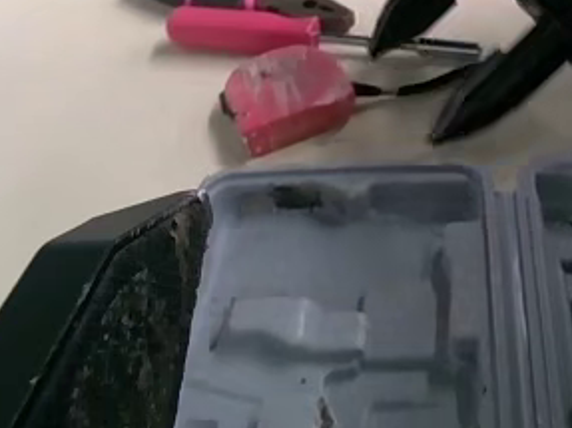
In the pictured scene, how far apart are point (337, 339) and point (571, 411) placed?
80 mm

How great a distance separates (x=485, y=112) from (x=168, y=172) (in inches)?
5.77

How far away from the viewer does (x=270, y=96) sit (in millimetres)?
368

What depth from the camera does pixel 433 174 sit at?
29.3cm

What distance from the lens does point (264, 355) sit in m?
0.27

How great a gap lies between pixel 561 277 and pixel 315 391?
91 millimetres

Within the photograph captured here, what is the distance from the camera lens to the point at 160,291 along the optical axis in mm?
87

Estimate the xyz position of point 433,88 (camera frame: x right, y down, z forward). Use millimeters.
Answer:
(71, -61, 371)

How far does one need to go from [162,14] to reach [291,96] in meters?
0.15

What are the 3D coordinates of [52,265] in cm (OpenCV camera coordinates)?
(-2.1, 0.5, 7.6)

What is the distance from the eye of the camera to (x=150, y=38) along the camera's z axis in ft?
1.51

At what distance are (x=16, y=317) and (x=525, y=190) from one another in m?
0.24

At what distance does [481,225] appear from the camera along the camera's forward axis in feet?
0.93

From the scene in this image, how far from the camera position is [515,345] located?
0.797 ft

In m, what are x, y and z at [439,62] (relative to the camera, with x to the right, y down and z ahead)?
(0.077, -0.076, 0.384)

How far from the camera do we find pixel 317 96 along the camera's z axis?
35.9 centimetres

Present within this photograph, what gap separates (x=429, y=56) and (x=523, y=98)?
0.271ft

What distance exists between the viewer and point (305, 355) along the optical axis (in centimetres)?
27.0
